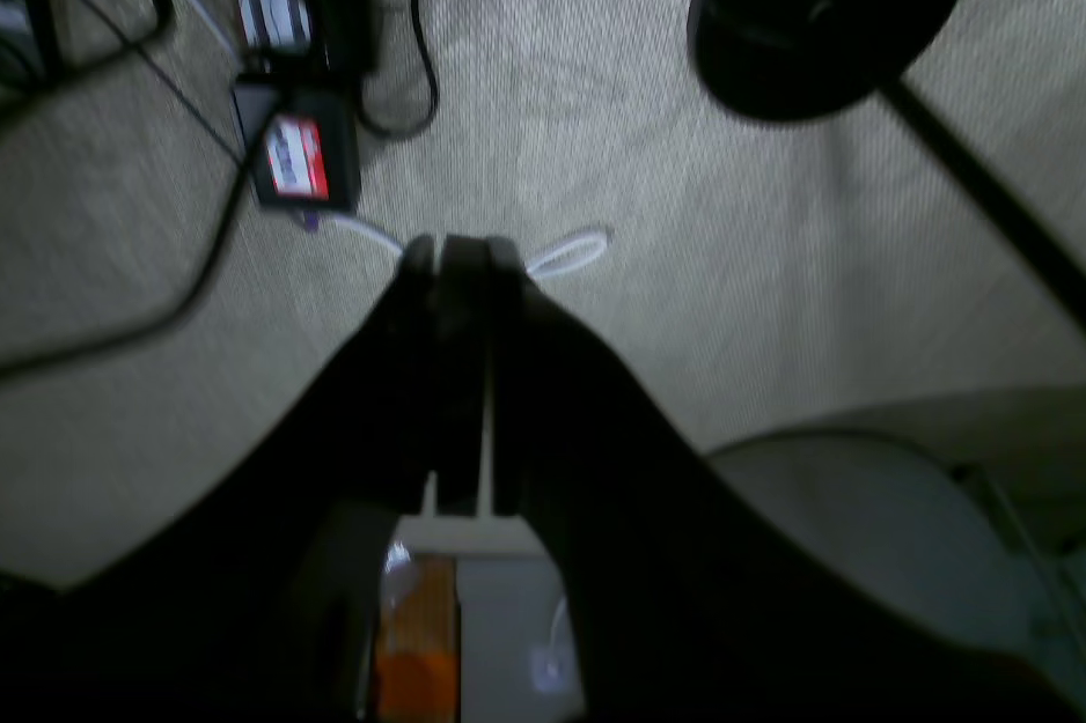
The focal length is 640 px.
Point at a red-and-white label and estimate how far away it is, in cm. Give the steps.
Pixel: (298, 162)
Opposite edges: (290, 117), (301, 196)
Size in the image = √((301 - 290)² + (196 - 117)²) = 80 px
Real size ≈ 7.4 cm
Depth = focal length × real size / size in the image = 640 × 7.4 / 80 = 59.2 cm
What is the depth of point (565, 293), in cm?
84.1
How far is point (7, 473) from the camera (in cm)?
120.4
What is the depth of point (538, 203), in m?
0.727
